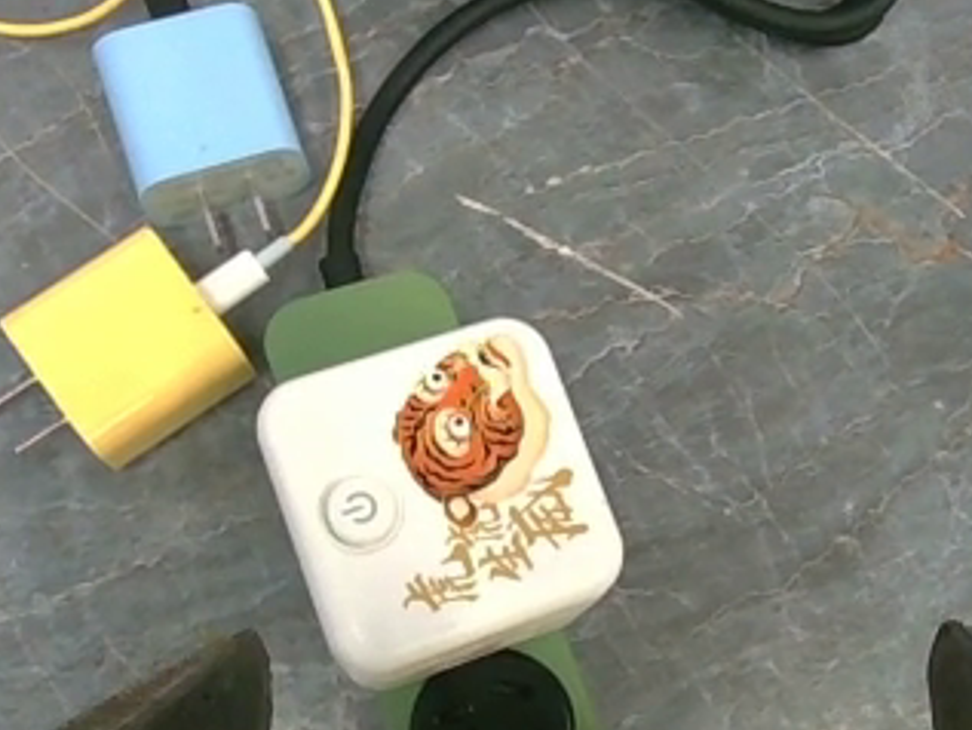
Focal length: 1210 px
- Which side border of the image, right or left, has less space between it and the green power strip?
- left
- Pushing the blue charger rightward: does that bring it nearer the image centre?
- yes
